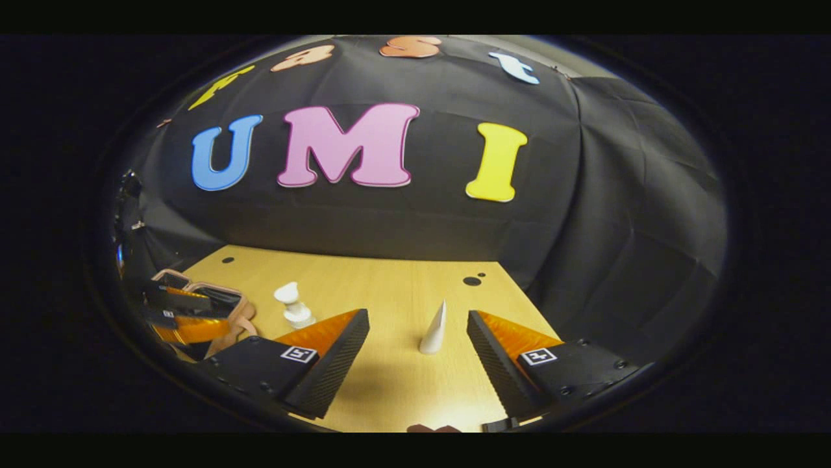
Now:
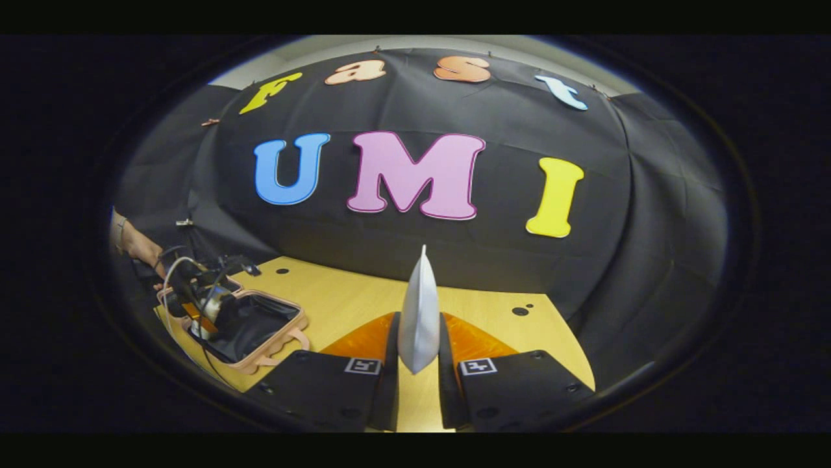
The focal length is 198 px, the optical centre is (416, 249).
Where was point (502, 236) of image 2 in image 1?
[441, 202]
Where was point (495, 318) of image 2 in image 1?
[446, 289]
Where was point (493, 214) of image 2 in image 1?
[431, 180]
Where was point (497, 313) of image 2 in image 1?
[448, 284]
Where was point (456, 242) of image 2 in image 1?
[394, 211]
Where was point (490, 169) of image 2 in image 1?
[425, 136]
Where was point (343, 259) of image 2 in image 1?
[282, 240]
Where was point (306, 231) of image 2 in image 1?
[247, 217]
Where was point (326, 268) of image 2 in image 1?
[269, 252]
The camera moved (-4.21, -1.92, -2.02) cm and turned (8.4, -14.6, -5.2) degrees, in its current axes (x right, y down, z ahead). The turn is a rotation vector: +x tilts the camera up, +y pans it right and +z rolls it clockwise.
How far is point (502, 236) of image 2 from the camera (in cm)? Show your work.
In image 1: (441, 202)
Lens distortion: too large to triangulate
Depth: about 57.0 cm
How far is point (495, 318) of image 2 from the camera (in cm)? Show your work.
In image 1: (446, 289)
Lens distortion: too large to triangulate
Depth: about 51.4 cm
